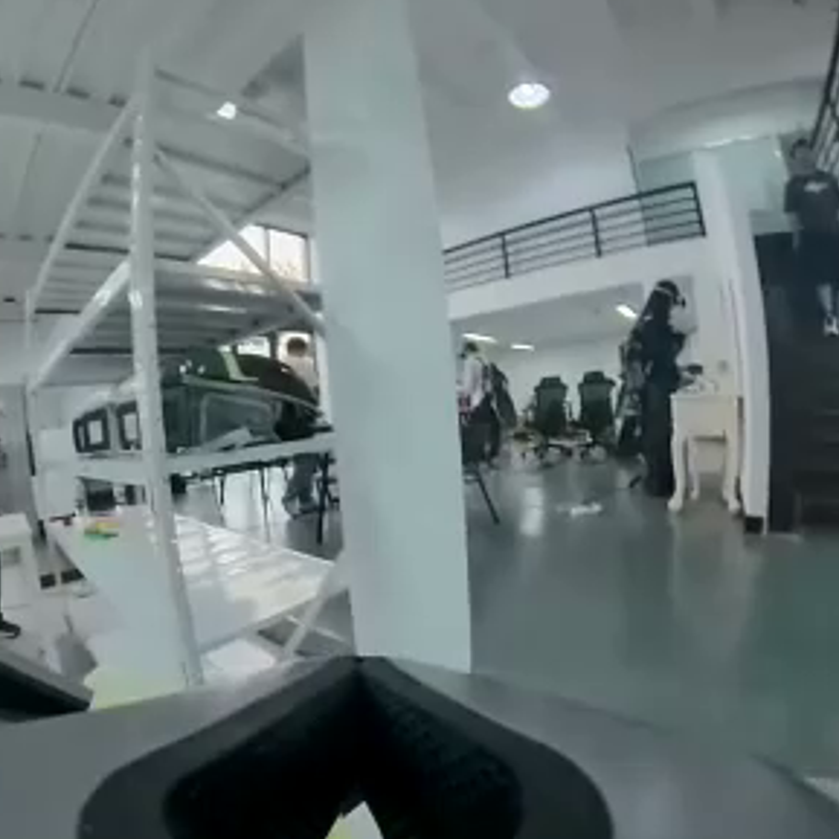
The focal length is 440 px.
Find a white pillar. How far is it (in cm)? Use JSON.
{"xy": [390, 300], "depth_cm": 99.6}
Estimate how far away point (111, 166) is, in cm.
100.1
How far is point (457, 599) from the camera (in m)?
1.147
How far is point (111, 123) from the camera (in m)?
1.770
